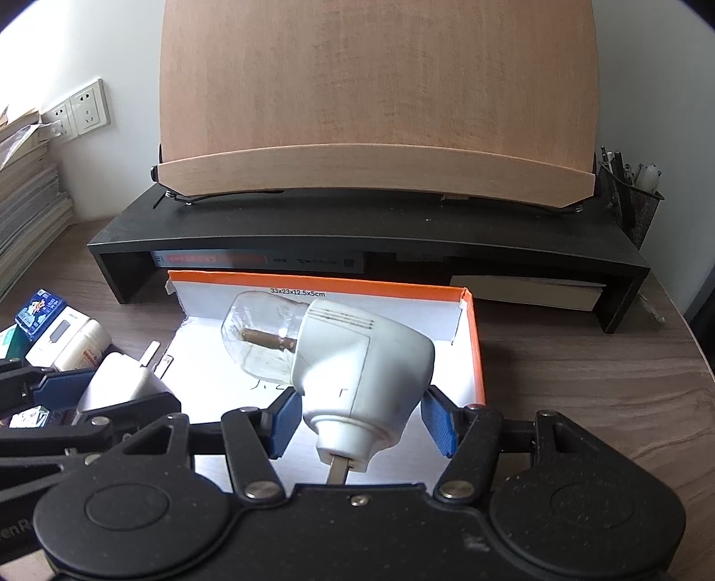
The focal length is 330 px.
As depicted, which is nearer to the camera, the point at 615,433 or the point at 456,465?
the point at 456,465

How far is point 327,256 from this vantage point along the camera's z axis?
283 mm

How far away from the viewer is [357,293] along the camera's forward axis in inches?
8.60

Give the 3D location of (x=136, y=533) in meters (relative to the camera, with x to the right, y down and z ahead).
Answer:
(-0.037, 0.036, 0.036)

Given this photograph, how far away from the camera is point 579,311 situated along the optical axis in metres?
0.257

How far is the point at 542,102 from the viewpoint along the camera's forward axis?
0.192 metres

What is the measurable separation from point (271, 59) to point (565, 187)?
10.00 inches

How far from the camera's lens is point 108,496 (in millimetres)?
42

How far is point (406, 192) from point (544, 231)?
0.361 ft

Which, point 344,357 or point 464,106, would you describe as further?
point 464,106

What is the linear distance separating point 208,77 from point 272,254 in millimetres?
176

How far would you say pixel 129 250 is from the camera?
0.233 metres

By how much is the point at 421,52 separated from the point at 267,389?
0.880ft

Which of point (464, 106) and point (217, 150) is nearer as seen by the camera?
point (464, 106)

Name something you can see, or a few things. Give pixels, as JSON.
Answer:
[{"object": "mesh pen holder", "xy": [630, 197]}, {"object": "clear cap", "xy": [257, 354]}]

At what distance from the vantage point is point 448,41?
0.181 meters

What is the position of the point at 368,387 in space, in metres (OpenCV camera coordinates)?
(0.003, 0.024, 0.108)

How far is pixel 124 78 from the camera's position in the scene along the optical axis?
0.293 meters
